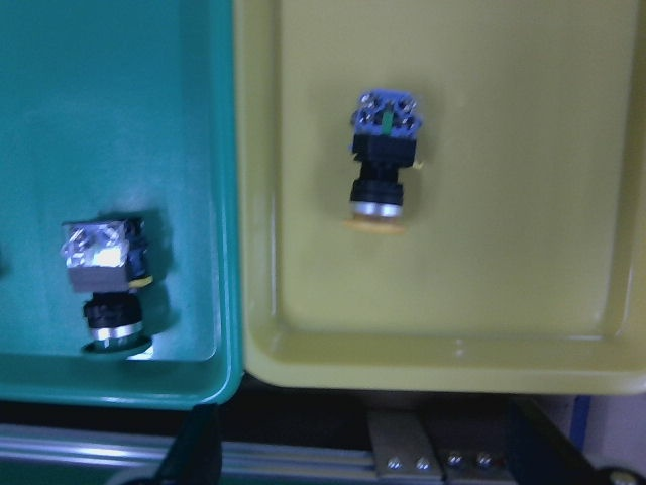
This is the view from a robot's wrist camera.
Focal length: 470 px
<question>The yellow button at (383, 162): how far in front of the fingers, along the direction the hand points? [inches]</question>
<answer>3.4 inches</answer>
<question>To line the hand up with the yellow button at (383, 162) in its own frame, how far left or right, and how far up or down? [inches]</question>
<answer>0.7 inches to the right, 3.6 inches up</answer>
